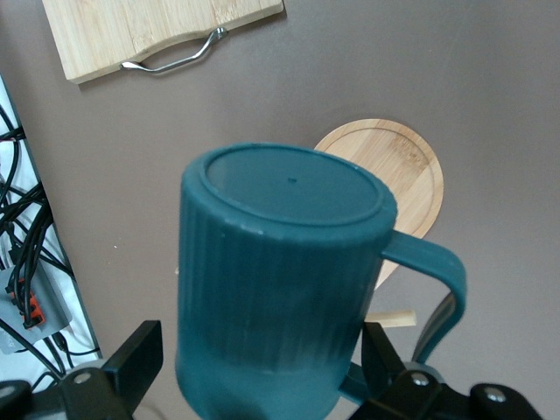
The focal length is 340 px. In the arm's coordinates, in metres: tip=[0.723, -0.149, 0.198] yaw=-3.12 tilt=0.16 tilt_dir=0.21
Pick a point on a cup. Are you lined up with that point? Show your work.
Cup: pixel (286, 238)
Going straight down, the gripper lands at: (261, 341)
Gap right in the picture ≈ 0.021 m
Gap up in the picture ≈ 0.063 m
Picture right, in the arm's axes = (cos(yaw), sin(yaw)) = (cos(-3.12), sin(-3.12)) = (-1.000, -0.022)
Picture up, in the arm's axes = (-sin(yaw), cos(yaw)) = (0.022, -1.000)
Move = gap right × picture right + gap up × picture up = 0.021 × (-1.000, -0.022) + 0.063 × (0.022, -1.000) = (-0.020, -0.063) m
Goal = tip + move = (0.723, -0.149) + (-0.020, -0.063) = (0.703, -0.212) m
Distance to move = √((-0.020)² + (-0.063)²) = 0.066 m
Lined up (within 0.02 m)? 0.066 ≥ 0.02, so no
